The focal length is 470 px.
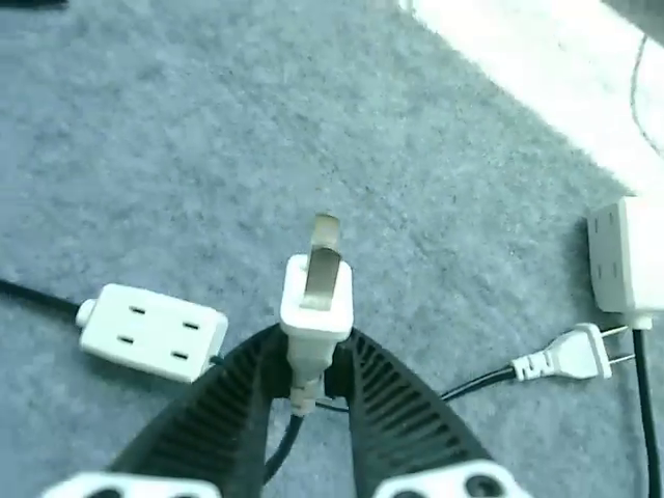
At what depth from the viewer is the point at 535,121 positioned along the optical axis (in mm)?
239

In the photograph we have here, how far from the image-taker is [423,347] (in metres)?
0.205

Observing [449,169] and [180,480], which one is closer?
[180,480]

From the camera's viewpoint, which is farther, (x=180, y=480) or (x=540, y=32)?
(x=540, y=32)

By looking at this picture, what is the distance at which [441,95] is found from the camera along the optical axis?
239 millimetres

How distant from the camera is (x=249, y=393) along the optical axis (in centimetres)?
9.9

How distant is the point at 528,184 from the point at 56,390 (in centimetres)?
22.8

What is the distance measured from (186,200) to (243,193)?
0.084 feet

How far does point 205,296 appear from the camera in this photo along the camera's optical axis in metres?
0.203

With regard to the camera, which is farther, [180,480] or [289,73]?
[289,73]

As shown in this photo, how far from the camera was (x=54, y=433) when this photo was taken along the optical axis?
0.184 metres

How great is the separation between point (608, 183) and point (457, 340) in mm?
113

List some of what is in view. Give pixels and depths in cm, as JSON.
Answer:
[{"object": "white outlet socket block", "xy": [154, 330], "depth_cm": 17.9}, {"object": "white two-prong plug", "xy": [315, 297], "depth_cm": 10.4}]

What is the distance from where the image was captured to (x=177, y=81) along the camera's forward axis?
22.9 cm

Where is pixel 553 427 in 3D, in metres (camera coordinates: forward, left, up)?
(0.200, -0.089, -0.076)

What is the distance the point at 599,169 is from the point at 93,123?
0.805 feet

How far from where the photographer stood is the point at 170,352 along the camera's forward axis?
17.7 centimetres

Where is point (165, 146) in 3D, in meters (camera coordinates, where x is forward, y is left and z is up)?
(0.219, 0.084, 0.048)
